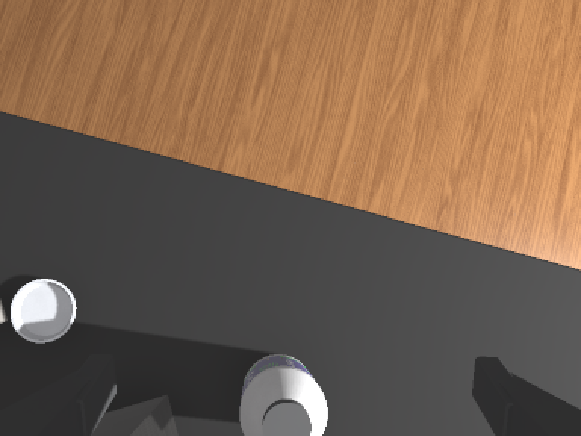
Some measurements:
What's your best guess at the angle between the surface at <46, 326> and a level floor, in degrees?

0

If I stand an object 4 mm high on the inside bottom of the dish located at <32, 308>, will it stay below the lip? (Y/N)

Y

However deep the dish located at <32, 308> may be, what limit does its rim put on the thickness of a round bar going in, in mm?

49

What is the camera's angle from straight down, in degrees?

9

